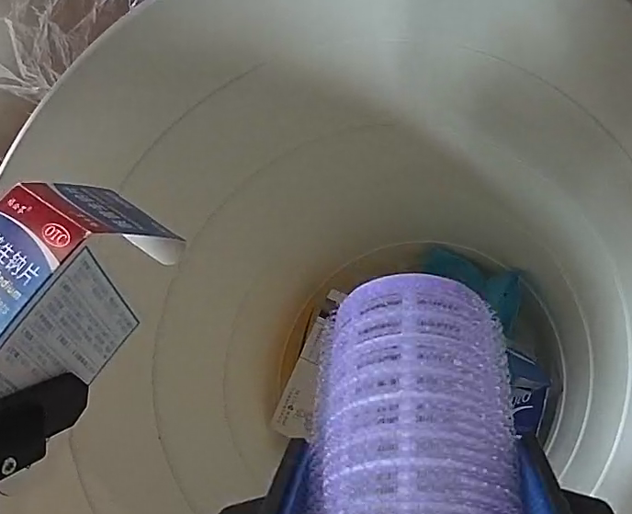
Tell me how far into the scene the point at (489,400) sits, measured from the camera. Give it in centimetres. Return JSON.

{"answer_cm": 11.0}

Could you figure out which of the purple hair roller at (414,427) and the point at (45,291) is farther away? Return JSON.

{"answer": "point at (45,291)"}

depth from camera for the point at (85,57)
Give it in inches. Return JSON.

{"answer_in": 9.1}

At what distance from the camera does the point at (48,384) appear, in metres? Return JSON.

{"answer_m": 0.130}

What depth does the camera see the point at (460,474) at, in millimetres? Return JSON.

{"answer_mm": 96}

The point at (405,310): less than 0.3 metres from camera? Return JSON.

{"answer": true}

